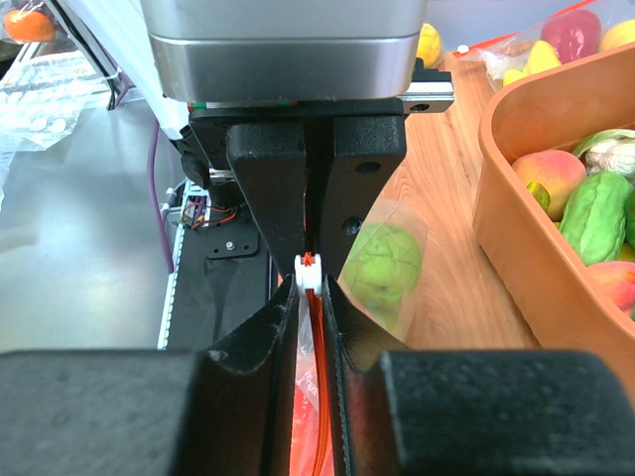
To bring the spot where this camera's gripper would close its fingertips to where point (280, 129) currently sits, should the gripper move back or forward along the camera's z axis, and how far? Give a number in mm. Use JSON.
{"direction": "back", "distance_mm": 45}

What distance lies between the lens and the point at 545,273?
293mm

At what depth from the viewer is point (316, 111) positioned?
0.105m

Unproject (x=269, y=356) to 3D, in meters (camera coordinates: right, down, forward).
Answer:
(-0.009, 0.024, 0.075)

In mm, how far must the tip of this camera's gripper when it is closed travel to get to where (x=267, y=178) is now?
54

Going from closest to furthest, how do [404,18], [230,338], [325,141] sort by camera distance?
[404,18], [230,338], [325,141]

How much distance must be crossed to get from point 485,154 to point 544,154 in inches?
5.04

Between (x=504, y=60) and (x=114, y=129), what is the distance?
638mm

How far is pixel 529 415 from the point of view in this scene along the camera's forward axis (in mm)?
31

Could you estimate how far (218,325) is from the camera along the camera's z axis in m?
0.448

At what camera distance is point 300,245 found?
0.479 feet

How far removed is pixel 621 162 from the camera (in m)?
0.363

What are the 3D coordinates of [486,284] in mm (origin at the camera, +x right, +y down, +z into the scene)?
(193, 53, 425)

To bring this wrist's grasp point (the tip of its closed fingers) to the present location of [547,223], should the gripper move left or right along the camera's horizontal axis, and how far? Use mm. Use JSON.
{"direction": "right", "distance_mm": 166}

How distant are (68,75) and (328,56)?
0.911 metres

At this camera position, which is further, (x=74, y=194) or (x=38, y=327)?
(x=74, y=194)

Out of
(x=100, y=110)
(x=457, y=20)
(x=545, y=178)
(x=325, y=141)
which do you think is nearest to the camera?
(x=325, y=141)

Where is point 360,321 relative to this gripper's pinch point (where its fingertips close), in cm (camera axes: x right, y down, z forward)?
(1.3, 0.1, -5.1)

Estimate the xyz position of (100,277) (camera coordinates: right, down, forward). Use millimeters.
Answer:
(-285, 55, 512)

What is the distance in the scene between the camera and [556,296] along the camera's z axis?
29.1cm

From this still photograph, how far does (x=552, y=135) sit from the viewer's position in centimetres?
41.1

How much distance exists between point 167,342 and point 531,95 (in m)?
0.462

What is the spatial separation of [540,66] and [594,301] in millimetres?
383

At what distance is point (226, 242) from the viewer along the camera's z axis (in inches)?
19.66

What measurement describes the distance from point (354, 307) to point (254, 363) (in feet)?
0.150

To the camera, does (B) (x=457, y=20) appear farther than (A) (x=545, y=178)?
Yes
